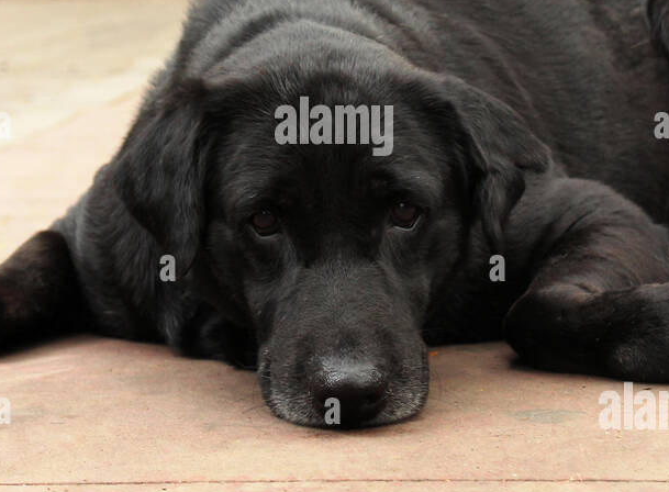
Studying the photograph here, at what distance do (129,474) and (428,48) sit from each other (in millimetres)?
1713

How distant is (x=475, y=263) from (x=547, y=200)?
0.31 metres

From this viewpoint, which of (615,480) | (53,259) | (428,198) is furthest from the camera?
(53,259)

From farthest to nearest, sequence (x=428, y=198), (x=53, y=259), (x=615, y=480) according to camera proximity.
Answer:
(x=53, y=259) → (x=428, y=198) → (x=615, y=480)

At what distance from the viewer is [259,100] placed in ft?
11.8

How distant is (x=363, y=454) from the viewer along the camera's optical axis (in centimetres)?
317

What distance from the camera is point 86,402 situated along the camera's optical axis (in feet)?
11.9

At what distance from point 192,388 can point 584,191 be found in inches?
43.9

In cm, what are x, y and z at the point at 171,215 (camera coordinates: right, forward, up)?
(-33, 363, 6)

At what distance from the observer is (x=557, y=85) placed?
489cm

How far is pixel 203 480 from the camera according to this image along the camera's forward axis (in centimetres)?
302

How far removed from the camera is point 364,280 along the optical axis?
3.40 meters

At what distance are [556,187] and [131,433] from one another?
4.44ft

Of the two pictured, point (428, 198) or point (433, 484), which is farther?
point (428, 198)

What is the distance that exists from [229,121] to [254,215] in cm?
22

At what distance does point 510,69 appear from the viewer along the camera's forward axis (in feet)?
15.6

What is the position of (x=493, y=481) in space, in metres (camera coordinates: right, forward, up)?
(0.27, 2.96, -0.39)

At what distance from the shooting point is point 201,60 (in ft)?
13.7

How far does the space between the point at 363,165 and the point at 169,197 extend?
17.6 inches

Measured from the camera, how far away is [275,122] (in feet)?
11.6

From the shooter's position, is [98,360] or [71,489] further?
[98,360]

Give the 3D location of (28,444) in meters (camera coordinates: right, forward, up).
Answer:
(-0.57, 3.30, -0.37)

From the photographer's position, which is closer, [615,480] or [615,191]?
[615,480]
